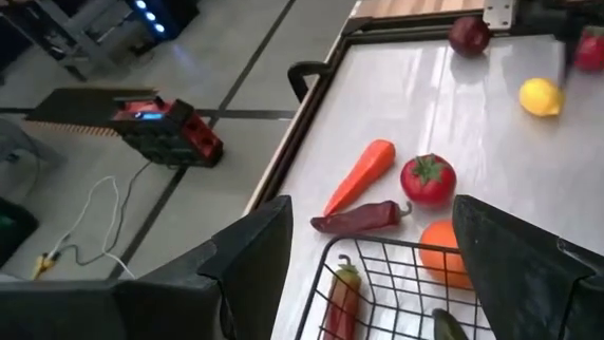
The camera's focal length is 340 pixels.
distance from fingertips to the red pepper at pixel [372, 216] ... 0.342m
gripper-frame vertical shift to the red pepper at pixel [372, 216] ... 0.174m down
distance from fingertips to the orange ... 0.286m
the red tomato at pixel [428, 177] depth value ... 0.425m
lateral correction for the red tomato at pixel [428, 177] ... 0.097m right
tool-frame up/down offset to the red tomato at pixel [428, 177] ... 0.119m down
